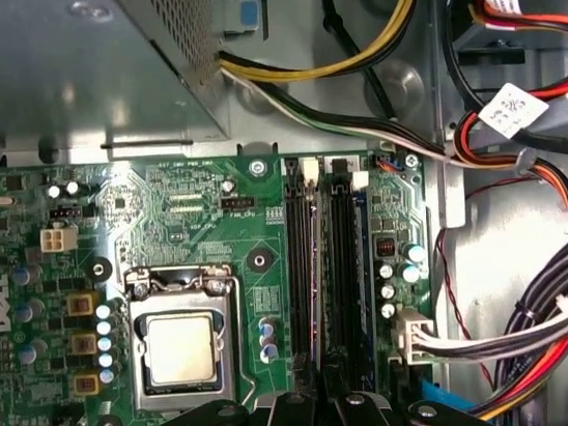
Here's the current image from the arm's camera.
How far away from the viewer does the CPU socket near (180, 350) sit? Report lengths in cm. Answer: 18.9
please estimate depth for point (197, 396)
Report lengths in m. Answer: 0.190
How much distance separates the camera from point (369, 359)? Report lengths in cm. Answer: 17.6
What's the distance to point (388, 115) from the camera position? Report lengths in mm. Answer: 201
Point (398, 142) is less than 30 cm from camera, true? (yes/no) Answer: Yes
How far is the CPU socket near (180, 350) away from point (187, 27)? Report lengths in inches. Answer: 5.5
